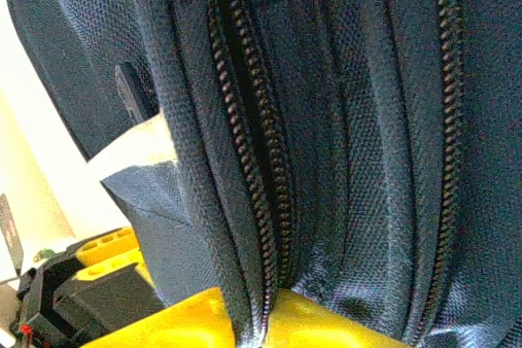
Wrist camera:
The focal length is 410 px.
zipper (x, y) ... (x=251, y=124)
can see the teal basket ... No
